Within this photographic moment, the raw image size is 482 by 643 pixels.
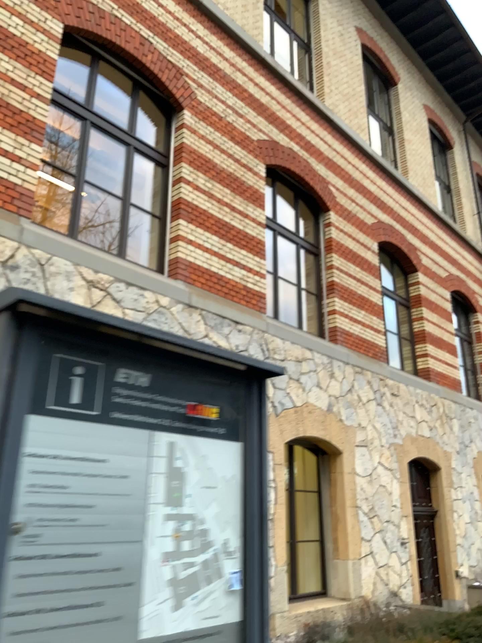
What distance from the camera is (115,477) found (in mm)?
1588

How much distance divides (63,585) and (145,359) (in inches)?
27.3

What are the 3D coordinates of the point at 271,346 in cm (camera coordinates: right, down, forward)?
(13, 13, 224)

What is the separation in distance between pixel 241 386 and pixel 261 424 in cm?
16

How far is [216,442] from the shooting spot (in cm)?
193

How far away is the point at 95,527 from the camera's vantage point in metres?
1.50

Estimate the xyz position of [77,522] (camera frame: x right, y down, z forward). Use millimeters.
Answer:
(-442, 566, 1467)

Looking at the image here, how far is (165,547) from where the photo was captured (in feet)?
5.44

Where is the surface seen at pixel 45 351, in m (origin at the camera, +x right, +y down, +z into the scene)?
(-0.54, 0.10, 1.50)

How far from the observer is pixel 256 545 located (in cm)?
190

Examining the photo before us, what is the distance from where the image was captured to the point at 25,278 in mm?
4562

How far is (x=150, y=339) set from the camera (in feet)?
5.70

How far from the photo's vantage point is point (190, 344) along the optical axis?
1.83 meters

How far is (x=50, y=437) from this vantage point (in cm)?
147

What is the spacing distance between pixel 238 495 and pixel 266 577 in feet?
0.96
